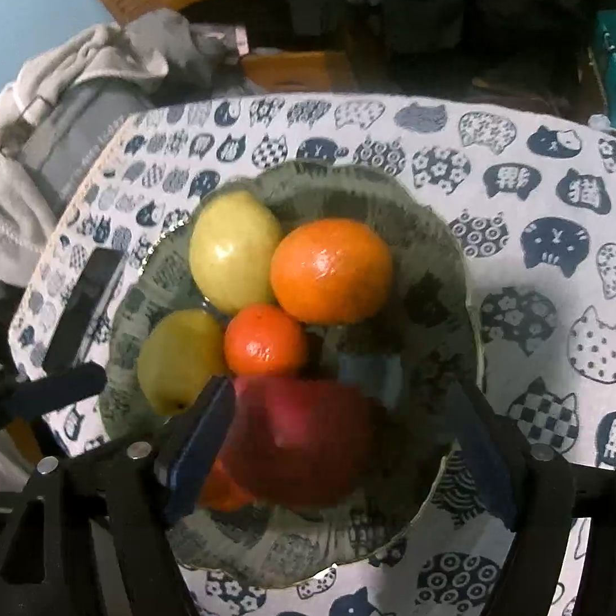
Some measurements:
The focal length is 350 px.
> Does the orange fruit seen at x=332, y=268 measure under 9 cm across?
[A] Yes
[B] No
A
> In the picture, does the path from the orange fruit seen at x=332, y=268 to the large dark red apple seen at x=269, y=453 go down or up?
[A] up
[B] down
B
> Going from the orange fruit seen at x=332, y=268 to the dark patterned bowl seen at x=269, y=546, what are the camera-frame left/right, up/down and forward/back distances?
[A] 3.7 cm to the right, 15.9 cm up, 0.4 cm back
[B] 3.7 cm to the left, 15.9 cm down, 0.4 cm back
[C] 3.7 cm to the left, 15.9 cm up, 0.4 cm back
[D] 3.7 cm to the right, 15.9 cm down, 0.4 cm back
B
